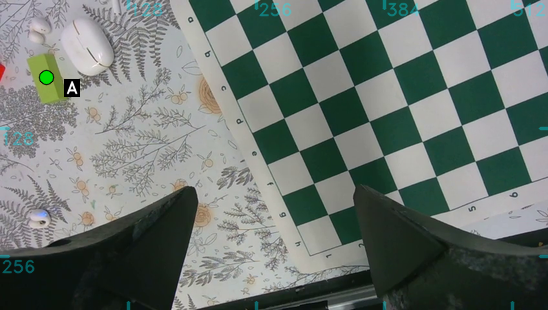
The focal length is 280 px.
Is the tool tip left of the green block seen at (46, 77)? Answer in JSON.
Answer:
{"answer": false}
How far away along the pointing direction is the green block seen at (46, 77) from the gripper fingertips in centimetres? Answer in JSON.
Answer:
{"answer_cm": 18.3}
